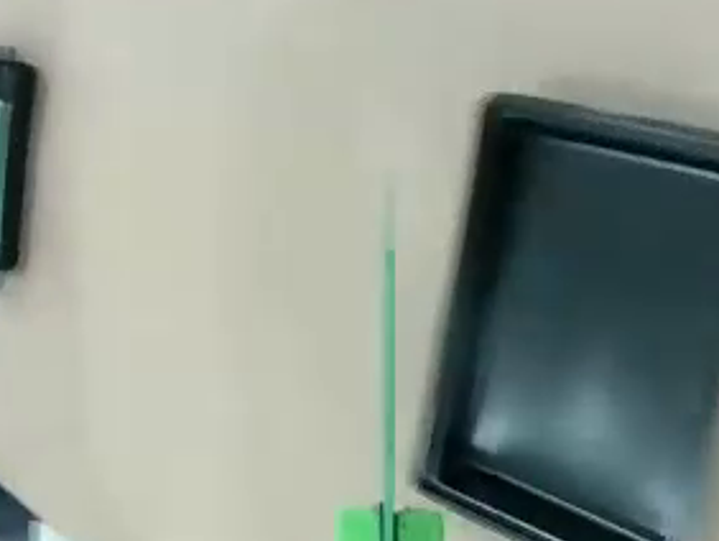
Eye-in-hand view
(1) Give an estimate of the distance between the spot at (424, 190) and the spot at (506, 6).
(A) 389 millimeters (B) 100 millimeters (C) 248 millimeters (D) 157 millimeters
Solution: B
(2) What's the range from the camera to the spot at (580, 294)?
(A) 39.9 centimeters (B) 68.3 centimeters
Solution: A
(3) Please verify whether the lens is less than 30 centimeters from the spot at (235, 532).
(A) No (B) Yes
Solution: A
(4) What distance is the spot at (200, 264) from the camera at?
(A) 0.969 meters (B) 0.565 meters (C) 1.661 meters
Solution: B
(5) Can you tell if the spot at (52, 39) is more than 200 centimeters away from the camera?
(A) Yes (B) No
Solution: B
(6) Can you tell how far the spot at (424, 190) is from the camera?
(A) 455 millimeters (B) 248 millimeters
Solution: A
